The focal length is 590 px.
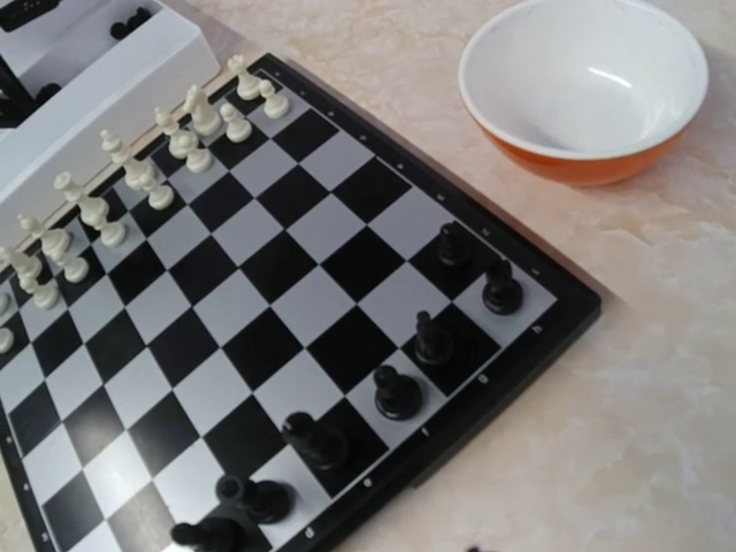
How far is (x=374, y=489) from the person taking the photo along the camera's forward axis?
0.747ft

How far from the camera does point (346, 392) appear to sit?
252mm

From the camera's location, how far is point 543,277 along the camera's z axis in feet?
0.832

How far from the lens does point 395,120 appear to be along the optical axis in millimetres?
348

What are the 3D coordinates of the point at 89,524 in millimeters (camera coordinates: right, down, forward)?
(-131, 119, 253)

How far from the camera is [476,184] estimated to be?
30.8 centimetres

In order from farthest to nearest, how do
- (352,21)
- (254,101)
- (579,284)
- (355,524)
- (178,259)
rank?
(352,21) → (254,101) → (178,259) → (579,284) → (355,524)

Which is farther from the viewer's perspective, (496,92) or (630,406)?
(496,92)

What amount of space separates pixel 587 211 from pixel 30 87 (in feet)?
1.568

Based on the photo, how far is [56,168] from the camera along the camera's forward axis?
0.381 m

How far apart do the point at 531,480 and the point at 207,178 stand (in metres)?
0.245

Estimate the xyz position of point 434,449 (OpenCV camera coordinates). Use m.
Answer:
(0.029, 0.069, 0.230)

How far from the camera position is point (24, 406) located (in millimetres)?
300

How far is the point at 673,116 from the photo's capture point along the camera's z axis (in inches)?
10.12

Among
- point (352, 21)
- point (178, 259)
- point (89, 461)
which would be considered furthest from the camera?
point (352, 21)

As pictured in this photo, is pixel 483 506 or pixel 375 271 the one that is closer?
pixel 483 506

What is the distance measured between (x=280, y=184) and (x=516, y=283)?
0.483 feet

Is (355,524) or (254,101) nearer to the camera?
(355,524)

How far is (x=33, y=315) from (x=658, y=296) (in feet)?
1.136

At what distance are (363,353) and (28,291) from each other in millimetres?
212

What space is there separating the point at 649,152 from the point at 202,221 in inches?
9.20

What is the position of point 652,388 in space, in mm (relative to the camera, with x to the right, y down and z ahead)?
(123, 47, 232)

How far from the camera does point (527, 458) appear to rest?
9.18 inches
